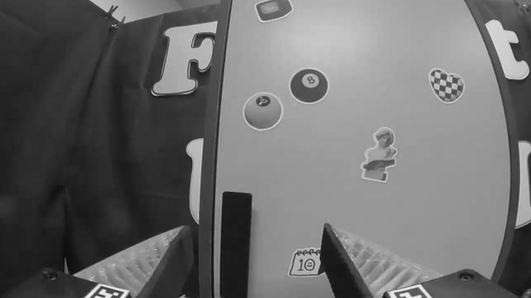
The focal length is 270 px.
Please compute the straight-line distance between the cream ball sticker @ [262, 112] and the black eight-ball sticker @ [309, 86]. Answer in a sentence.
distance from the cream ball sticker @ [262, 112] to the black eight-ball sticker @ [309, 86] is roughly 61 millimeters

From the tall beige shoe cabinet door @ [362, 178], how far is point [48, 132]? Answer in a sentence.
Point [48, 132] lies at a distance from the tall beige shoe cabinet door @ [362, 178] of about 976 millimeters.

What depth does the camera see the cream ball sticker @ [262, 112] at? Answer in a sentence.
From the viewpoint of this photo, the cream ball sticker @ [262, 112] is 293 millimeters away.

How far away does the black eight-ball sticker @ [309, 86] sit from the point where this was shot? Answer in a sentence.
The depth of the black eight-ball sticker @ [309, 86] is 286 millimeters.

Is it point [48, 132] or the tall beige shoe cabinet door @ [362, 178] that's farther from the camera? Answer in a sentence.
Between point [48, 132] and the tall beige shoe cabinet door @ [362, 178], the greater distance from the camera belongs to point [48, 132].

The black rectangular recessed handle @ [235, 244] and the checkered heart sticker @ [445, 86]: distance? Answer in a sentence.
A string stretched from the black rectangular recessed handle @ [235, 244] to the checkered heart sticker @ [445, 86] would measure 302 millimeters.

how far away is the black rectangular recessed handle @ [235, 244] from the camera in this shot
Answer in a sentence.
Relative to the camera, the black rectangular recessed handle @ [235, 244] sits at a depth of 264 millimeters.

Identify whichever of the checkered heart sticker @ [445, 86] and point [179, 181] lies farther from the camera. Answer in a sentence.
Measured from the camera, the farther of the checkered heart sticker @ [445, 86] and point [179, 181] is point [179, 181].

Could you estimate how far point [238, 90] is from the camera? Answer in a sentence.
From the viewpoint of this photo, point [238, 90] is 303 millimeters away.

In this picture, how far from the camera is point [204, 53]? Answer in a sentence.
From where the picture was taken, point [204, 53] is about 817 millimeters away.

